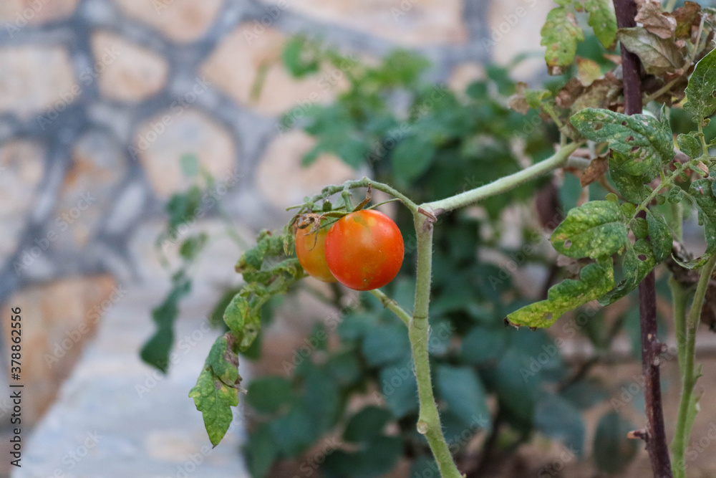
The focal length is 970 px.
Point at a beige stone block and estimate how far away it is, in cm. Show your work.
Position in the image: (268, 64)
Endpoints: (210, 56), (335, 93)
Size in the image = sqrt((335 - 210)^2 + (93 - 56)^2) = 130 px
Physical size ≈ 25.4 cm
Depth = focal length * physical size / size in the image = 970 * 25.4 / 130 = 189.5 cm
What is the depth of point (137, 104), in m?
1.880
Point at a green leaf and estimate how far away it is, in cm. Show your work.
Position in the image: (567, 296)
Endpoints: (515, 324), (613, 270)
Size in the image = sqrt((613 - 515)^2 + (324 - 270)^2) = 112 px
Physical size ≈ 6.3 cm
Depth = focal length * physical size / size in the image = 970 * 6.3 / 112 = 54.6 cm
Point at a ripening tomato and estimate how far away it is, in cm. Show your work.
Position in the image: (364, 249)
Endpoints: (355, 289), (374, 209)
Size in the image = sqrt((374 - 355)^2 + (289 - 209)^2) = 82 px
Physical size ≈ 4.9 cm
Depth = focal length * physical size / size in the image = 970 * 4.9 / 82 = 58.0 cm
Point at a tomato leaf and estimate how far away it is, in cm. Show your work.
Position in the image: (218, 388)
Endpoints: (213, 444), (225, 335)
Size in the image = sqrt((225 - 213)^2 + (444 - 335)^2) = 110 px
Physical size ≈ 6.7 cm
Depth = focal length * physical size / size in the image = 970 * 6.7 / 110 = 59.1 cm
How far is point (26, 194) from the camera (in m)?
1.846
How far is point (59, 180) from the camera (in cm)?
186.1
